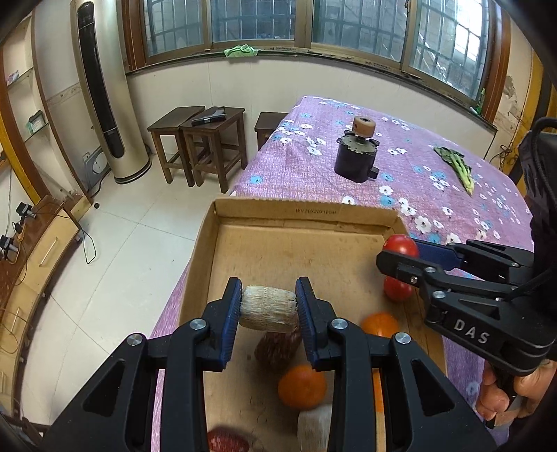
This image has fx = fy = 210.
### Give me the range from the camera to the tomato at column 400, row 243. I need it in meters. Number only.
0.138

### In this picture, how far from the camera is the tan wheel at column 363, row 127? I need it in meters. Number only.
0.252

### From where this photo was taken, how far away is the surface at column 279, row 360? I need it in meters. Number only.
0.124

